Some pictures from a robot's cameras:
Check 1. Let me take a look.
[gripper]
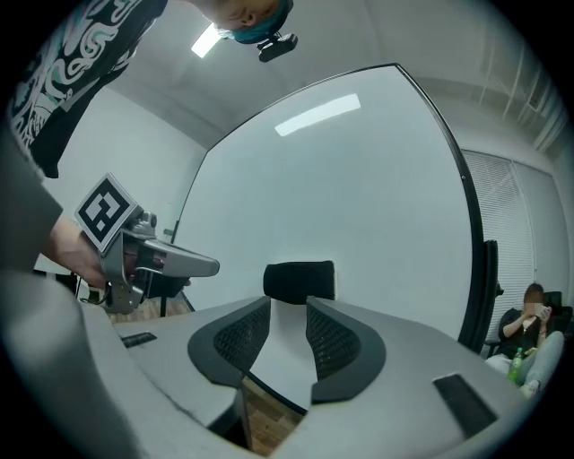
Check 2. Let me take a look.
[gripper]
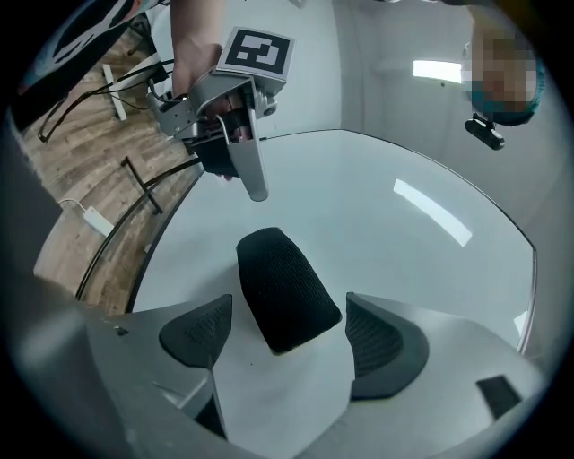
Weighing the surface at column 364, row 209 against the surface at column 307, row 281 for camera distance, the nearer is the surface at column 307, row 281.
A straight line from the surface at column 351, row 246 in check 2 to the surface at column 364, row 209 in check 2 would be 8.0 centimetres long.
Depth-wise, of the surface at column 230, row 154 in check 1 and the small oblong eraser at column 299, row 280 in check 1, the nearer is the small oblong eraser at column 299, row 280 in check 1.
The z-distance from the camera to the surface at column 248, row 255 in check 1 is 27.9 centimetres.
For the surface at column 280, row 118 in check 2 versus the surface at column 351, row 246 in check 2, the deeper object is the surface at column 280, row 118 in check 2.
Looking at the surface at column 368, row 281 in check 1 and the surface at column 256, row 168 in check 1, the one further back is the surface at column 256, row 168 in check 1.
